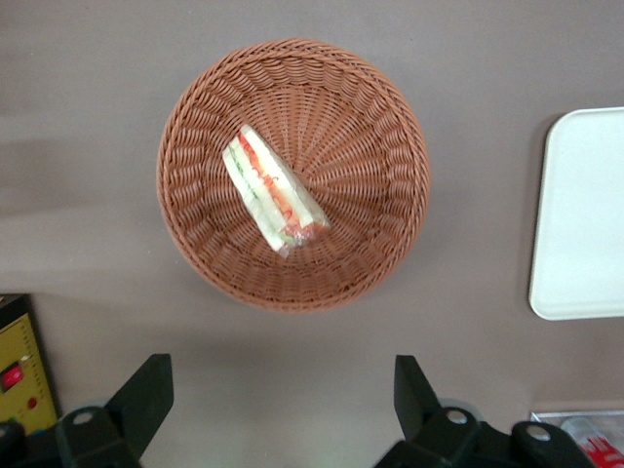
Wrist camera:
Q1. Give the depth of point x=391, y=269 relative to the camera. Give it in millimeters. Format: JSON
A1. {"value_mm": 429}

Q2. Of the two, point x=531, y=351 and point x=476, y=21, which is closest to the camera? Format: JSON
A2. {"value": "point x=476, y=21"}

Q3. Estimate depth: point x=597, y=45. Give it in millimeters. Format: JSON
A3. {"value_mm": 412}

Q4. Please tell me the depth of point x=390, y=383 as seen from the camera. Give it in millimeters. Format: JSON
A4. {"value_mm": 540}

